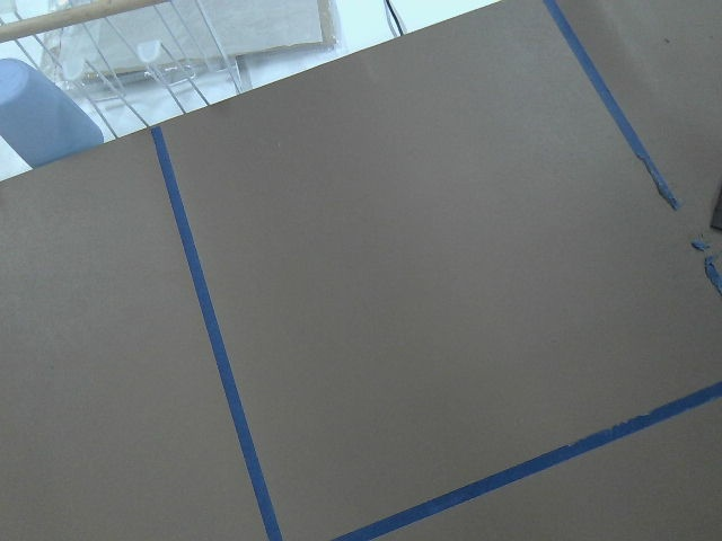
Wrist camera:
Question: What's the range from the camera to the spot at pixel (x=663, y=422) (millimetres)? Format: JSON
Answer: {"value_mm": 402}

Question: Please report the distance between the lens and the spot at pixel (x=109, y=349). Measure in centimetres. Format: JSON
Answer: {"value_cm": 44.5}

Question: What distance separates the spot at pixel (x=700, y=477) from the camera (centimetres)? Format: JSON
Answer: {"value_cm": 39.0}

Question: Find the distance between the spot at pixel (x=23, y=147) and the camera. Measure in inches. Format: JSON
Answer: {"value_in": 19.2}

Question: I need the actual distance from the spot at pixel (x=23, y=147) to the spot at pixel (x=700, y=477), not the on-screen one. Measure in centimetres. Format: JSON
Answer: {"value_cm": 63.8}

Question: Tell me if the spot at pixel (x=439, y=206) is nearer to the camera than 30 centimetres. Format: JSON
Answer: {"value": false}

